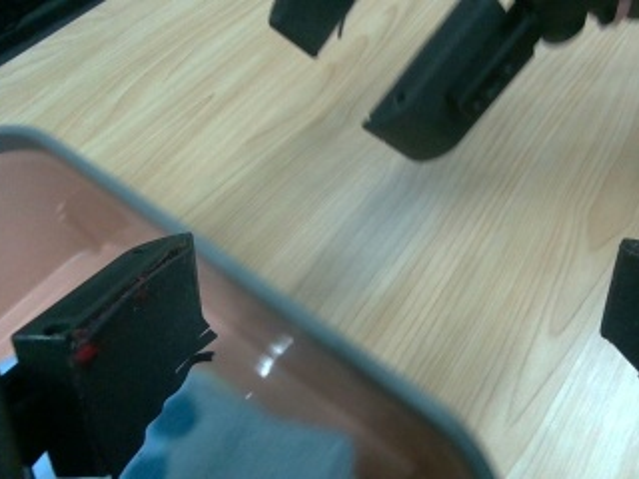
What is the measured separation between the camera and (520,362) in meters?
0.20

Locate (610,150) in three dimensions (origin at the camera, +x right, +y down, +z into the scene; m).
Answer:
(0.186, -0.057, 0.259)

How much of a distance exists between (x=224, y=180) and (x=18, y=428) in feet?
0.79

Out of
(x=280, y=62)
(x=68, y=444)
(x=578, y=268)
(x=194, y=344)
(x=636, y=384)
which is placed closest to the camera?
(x=68, y=444)

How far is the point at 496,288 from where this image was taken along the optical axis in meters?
0.22

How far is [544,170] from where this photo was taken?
0.846ft

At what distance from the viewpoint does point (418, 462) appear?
0.593 ft

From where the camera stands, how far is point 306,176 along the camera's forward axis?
283 millimetres

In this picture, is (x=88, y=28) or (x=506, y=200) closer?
(x=506, y=200)

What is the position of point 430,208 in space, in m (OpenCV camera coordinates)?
(0.067, -0.019, 0.256)

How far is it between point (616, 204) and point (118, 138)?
33.5 centimetres

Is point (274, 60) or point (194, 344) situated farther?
point (274, 60)

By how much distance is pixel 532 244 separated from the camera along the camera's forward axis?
23.3 cm

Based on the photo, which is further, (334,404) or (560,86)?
(560,86)

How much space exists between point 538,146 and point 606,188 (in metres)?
0.05

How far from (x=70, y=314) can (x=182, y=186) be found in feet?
0.79

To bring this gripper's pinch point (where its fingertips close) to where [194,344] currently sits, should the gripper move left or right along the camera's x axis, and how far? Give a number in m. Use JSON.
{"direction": "left", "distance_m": 0.045}

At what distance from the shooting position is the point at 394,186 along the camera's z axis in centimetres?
26.9

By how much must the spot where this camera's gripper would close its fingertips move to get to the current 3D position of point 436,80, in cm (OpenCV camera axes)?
(0.6, -4.4, -1.4)

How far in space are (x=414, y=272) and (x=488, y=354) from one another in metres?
0.06

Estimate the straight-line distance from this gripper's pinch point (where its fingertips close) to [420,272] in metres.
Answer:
0.13

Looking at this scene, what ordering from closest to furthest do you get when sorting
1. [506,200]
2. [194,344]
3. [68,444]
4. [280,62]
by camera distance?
1. [68,444]
2. [194,344]
3. [506,200]
4. [280,62]

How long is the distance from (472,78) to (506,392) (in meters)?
0.15

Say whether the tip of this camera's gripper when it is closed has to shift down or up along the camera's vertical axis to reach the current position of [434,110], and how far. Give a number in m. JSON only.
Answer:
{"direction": "up", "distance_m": 0.039}

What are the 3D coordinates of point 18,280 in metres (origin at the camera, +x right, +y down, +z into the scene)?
(-0.163, 0.022, 0.251)

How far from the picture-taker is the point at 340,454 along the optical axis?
189 mm

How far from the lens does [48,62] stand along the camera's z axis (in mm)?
392
